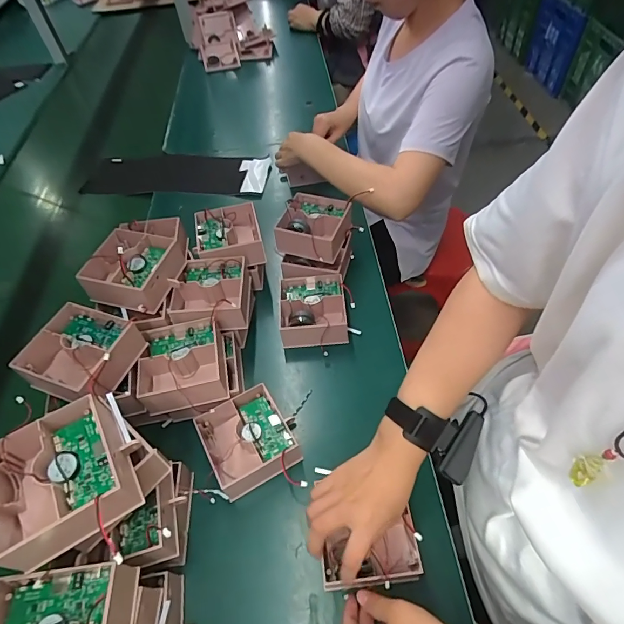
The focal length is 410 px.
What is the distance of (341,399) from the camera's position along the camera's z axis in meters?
0.576

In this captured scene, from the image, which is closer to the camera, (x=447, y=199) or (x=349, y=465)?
(x=349, y=465)

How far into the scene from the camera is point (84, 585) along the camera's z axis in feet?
1.125

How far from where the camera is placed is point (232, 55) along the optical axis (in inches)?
48.79

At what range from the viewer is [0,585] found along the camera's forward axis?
34.0cm

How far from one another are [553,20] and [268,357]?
243.8 cm

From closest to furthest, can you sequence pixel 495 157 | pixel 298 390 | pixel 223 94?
1. pixel 298 390
2. pixel 223 94
3. pixel 495 157

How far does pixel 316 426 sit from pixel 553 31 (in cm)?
246.2

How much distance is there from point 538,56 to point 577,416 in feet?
8.583

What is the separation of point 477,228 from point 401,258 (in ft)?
1.898

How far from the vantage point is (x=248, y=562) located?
1.513 feet

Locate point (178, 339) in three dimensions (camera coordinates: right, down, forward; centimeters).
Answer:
(-17.8, 3.7, 55.5)

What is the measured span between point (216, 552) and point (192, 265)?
38.2 centimetres

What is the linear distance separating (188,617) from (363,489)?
23.1 centimetres

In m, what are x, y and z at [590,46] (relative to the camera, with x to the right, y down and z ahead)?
(1.246, -1.188, 1.851)

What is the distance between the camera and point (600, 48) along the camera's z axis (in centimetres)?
183.7

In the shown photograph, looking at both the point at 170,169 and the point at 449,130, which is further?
the point at 170,169

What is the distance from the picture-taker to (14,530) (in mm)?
349

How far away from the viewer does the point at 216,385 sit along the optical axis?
506 millimetres

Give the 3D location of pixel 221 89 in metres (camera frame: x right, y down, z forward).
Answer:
(-0.259, -0.637, 1.188)

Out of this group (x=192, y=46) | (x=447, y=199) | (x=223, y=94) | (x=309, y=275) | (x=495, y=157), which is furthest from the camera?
(x=495, y=157)

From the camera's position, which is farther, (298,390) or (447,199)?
(447,199)

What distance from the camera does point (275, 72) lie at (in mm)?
1241
